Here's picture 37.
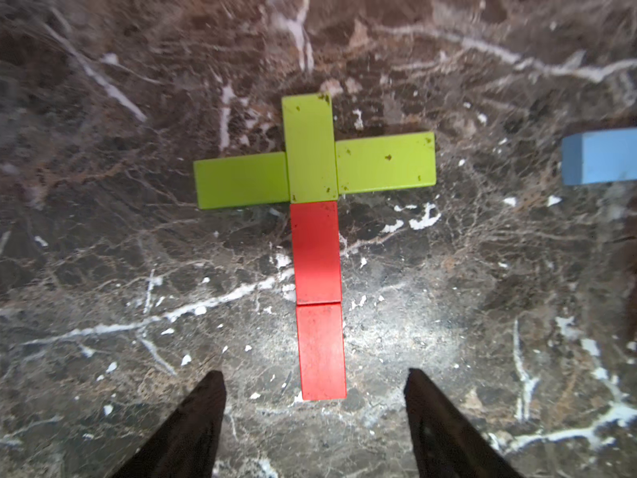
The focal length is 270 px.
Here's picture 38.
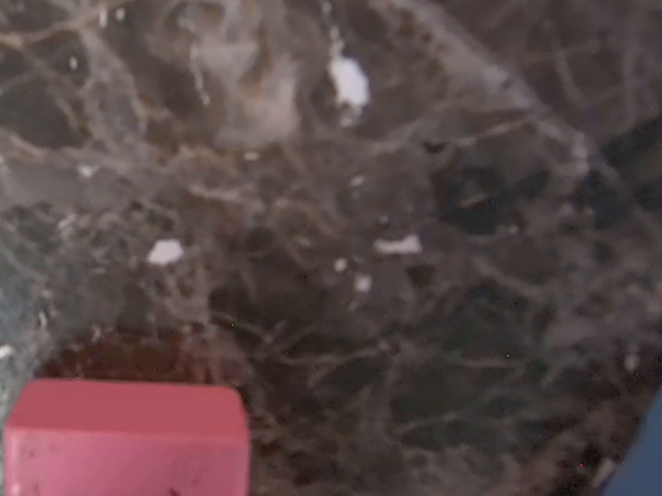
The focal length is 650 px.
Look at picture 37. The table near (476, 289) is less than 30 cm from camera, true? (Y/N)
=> Y
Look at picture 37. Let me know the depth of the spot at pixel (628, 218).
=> 18.1 cm
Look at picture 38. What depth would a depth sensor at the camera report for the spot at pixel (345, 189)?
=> 8.5 cm
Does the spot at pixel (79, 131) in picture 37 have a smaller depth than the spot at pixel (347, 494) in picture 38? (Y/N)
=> N
